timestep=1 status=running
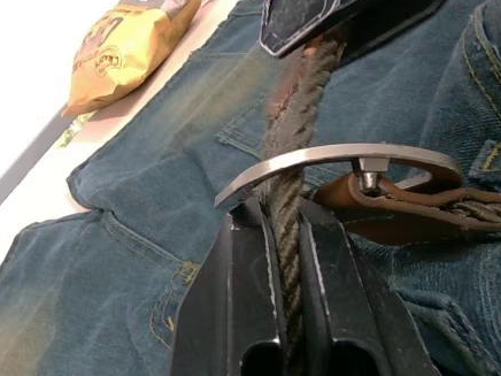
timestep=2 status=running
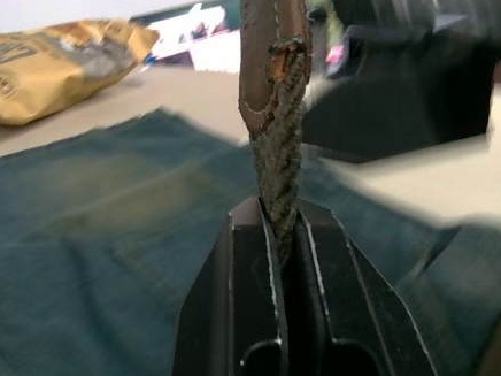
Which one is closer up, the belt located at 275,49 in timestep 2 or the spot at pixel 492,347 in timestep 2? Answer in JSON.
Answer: {"result": "belt located at 275,49 in timestep 2"}
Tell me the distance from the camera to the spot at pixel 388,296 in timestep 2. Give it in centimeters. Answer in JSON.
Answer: {"result_cm": 6.8}
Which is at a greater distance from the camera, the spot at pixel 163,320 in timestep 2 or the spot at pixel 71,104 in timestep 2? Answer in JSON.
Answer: {"result": "spot at pixel 71,104 in timestep 2"}
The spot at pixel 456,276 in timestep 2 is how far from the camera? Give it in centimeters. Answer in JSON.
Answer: {"result_cm": 20.7}
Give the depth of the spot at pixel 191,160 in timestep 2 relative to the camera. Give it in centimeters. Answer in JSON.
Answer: {"result_cm": 37.1}
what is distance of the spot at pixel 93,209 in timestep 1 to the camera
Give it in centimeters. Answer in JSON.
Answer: {"result_cm": 34.5}
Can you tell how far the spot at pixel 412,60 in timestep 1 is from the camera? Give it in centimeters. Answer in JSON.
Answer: {"result_cm": 22.2}
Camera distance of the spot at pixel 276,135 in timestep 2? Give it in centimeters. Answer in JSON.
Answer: {"result_cm": 7.5}
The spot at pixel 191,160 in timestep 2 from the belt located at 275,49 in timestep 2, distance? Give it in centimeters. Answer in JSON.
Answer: {"result_cm": 30.0}
